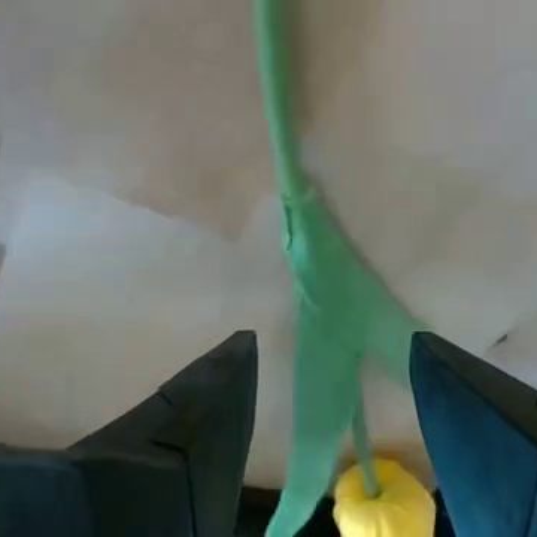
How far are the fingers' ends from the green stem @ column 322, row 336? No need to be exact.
3 centimeters
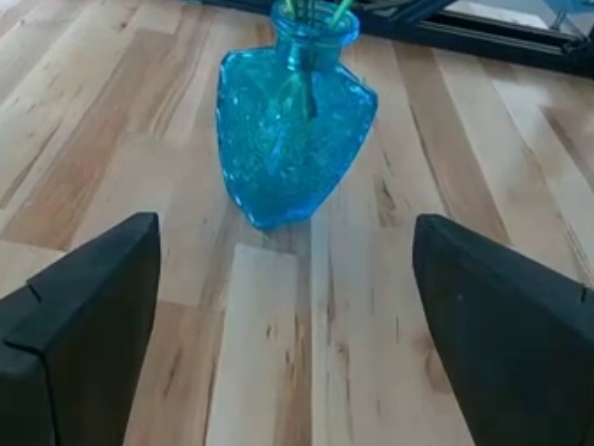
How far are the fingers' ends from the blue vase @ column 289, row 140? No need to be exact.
19 centimeters
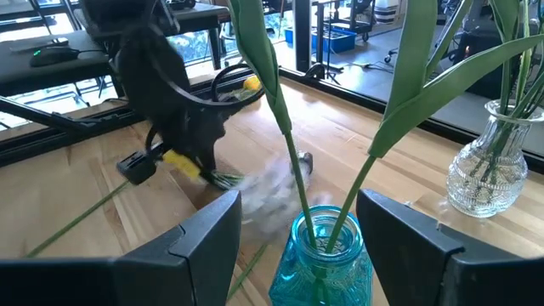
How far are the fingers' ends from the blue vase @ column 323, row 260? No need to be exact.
7 centimeters
